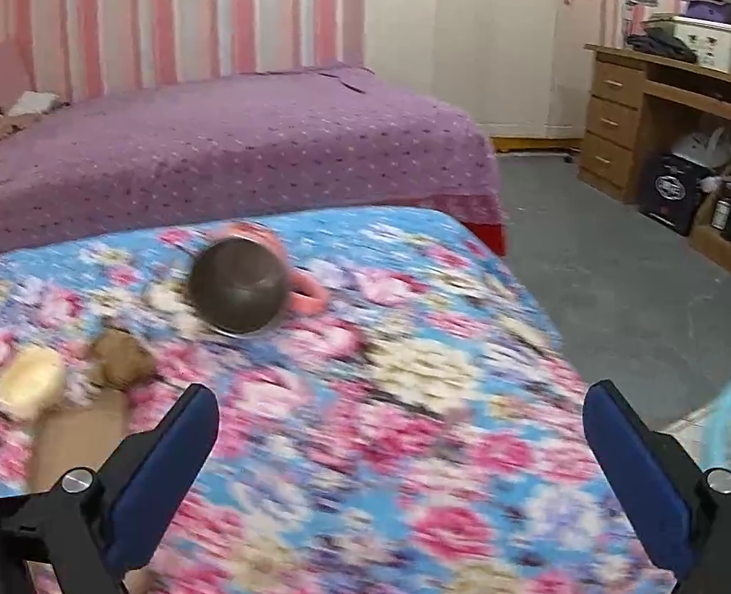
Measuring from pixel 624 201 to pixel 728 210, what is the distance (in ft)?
1.962

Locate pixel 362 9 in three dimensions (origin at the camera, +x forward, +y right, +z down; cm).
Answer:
(196.2, -4.0, -146.7)

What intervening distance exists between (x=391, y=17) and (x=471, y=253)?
2085 mm

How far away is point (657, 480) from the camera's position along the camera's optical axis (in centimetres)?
6.8

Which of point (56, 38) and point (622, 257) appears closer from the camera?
point (622, 257)

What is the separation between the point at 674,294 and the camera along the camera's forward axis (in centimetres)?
121.0

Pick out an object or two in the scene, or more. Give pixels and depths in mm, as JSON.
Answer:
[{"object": "brown crumpled scrap", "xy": [120, 360], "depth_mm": 252}, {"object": "pale round lid", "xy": [29, 393], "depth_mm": 245}, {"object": "pink mug", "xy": [246, 288], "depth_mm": 316}, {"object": "floral table", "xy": [362, 455], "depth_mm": 233}]

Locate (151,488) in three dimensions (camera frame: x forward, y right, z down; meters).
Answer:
(0.078, -0.043, 0.039)

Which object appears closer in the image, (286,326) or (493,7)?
(286,326)

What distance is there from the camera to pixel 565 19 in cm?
212.7

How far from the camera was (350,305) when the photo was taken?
0.340 meters

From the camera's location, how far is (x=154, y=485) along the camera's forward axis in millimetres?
79

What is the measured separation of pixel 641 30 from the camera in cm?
178.0

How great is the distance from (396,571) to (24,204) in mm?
1092

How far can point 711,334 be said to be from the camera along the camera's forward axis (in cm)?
102.4

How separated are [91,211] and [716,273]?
1.980 metres

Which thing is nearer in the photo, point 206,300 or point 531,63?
point 206,300

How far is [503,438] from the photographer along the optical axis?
234 millimetres
